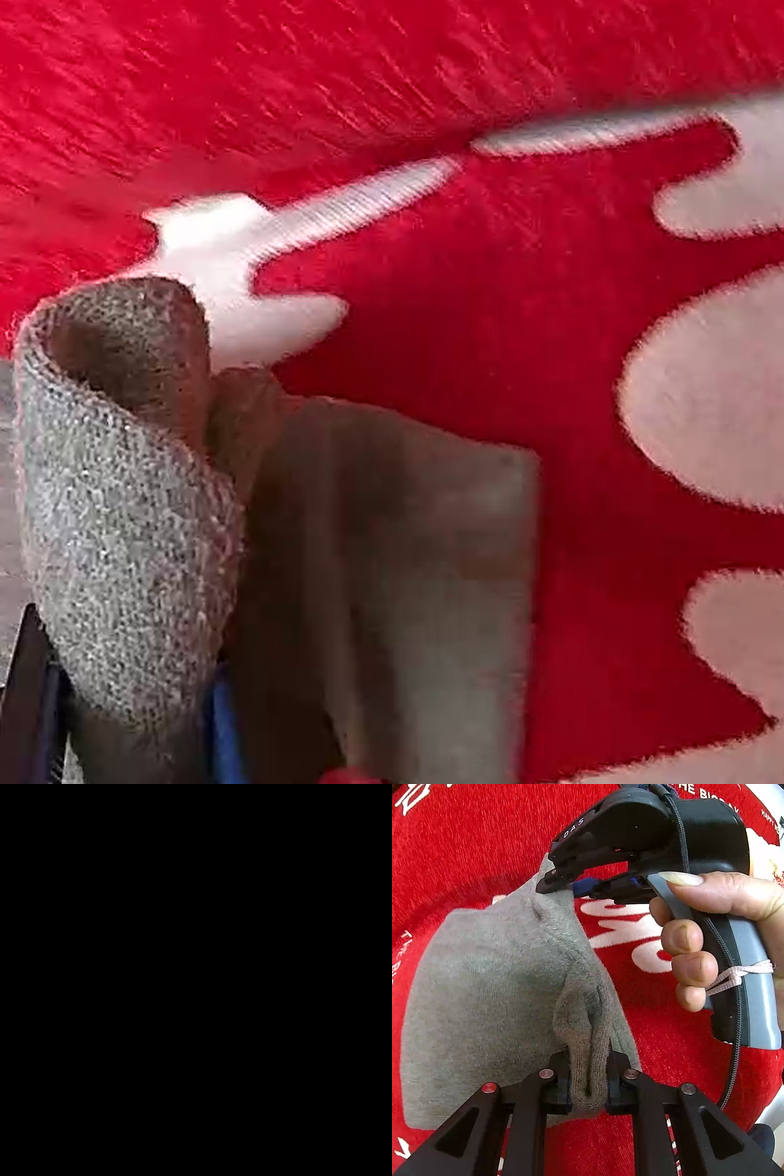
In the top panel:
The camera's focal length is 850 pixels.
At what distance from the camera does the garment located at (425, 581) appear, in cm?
17.2 centimetres
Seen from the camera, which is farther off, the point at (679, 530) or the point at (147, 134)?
the point at (147, 134)
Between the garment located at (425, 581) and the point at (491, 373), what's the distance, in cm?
6.0 centimetres
